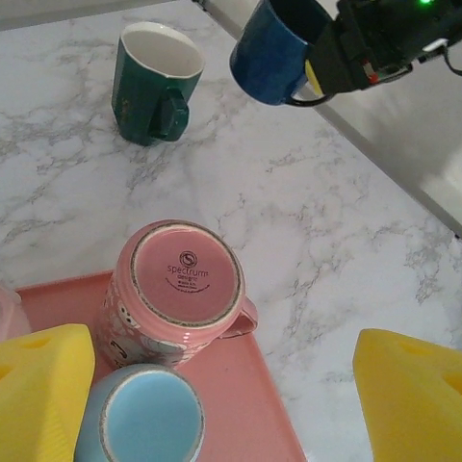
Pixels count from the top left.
Query: Estimate depth: the teal mug at pixel (146,87). Give it in cm.
Result: Seen from the camera, the teal mug at pixel (146,87) lies at a depth of 36.1 cm.
Query: Please report the distance between the lens and the pink mug at pixel (179,294). Give it in cm.
Result: The depth of the pink mug at pixel (179,294) is 23.3 cm.
Query: left or right of the jaws: the light blue mug at pixel (150,419)
Result: To center on the light blue mug at pixel (150,419), the arm must translate left.
Query: How far is the dark blue mug at pixel (269,53) from where the fingertips are? Give it in cm.
Result: Measured at the fingertips, my distance to the dark blue mug at pixel (269,53) is 33.2 cm.
Query: what in-plane offset gets the end effector aligned with the teal mug at pixel (146,87) in the wrist cam view
Give it in cm.
Result: The planar move that aligns the end effector with the teal mug at pixel (146,87) is 7.8 cm to the left and 1.4 cm up.
